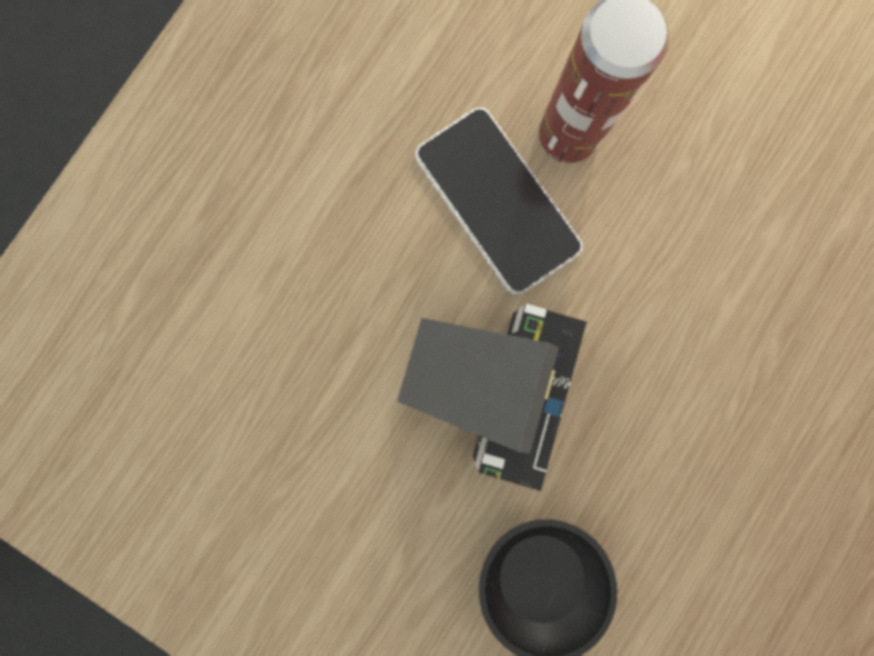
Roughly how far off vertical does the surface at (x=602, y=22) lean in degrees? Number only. 90
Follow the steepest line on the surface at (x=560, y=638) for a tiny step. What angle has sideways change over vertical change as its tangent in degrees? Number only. 37
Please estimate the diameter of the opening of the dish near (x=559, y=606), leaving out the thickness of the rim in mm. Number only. 96
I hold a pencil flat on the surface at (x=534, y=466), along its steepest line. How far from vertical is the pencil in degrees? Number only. 90
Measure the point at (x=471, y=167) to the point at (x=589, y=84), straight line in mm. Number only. 125
